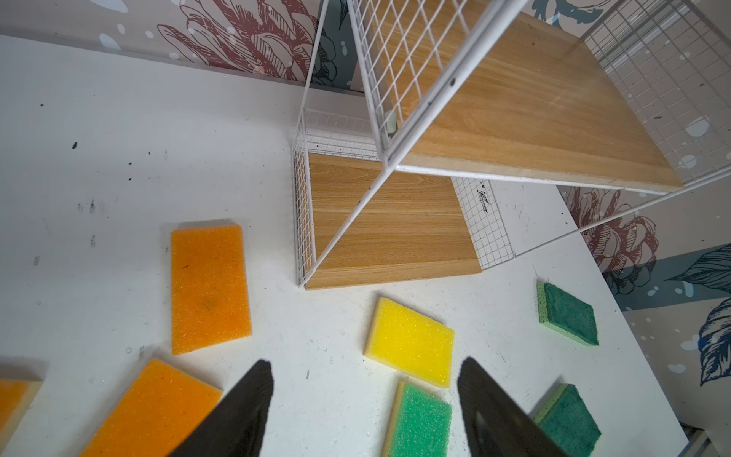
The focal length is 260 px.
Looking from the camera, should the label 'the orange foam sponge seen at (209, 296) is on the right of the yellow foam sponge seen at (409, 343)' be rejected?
yes
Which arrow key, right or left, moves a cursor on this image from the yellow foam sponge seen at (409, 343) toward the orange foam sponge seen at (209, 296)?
left
